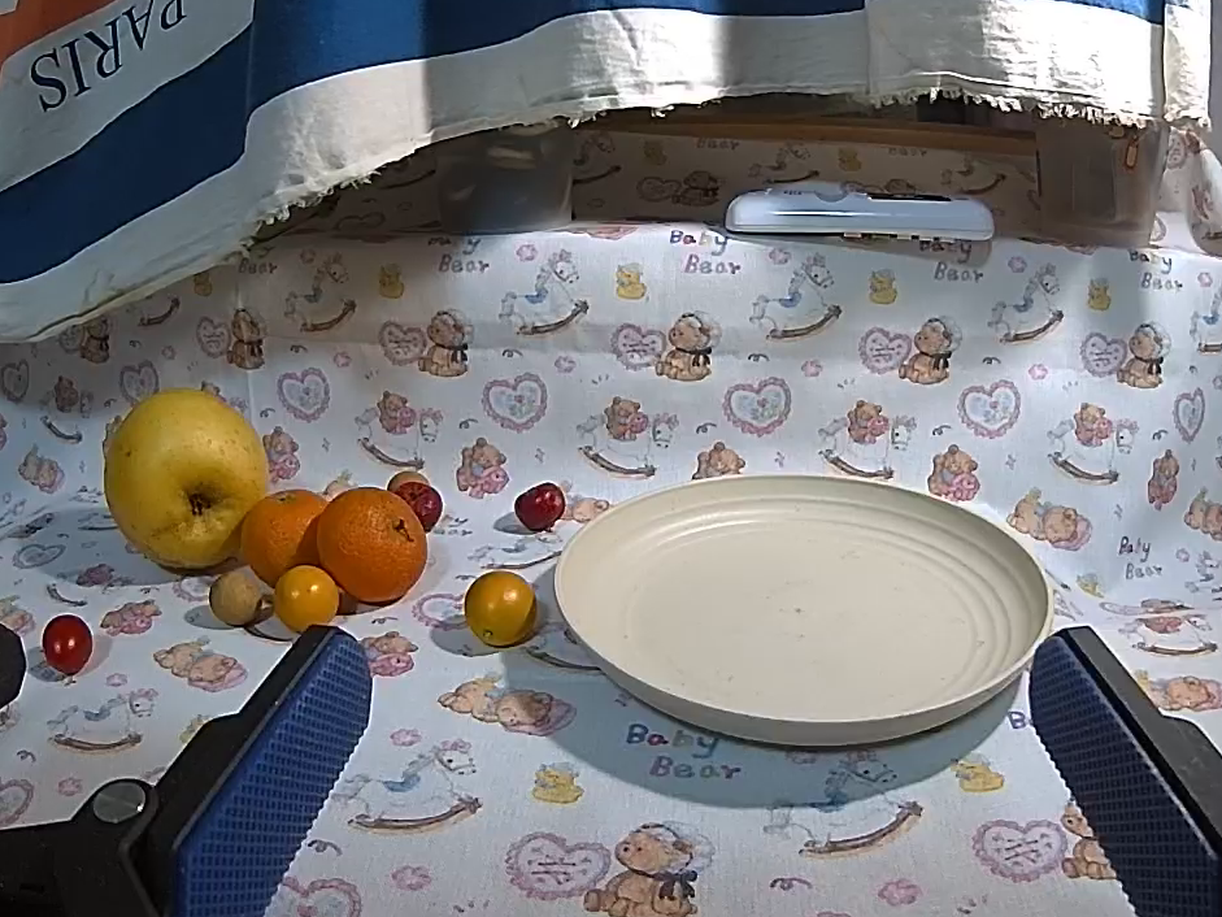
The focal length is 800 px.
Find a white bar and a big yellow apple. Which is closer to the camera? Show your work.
White bar: at (859, 211), depth ≈ 39.3 cm
Big yellow apple: at (186, 477), depth ≈ 30.2 cm
Compare the depths: 30.2 < 39.3
Answer: big yellow apple
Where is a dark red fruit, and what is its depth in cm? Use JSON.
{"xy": [540, 507], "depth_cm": 39.1}
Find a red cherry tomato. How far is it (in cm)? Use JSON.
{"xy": [66, 643], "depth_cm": 23.4}
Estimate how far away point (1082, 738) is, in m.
0.09
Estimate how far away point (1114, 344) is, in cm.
41.1
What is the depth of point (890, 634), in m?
0.30
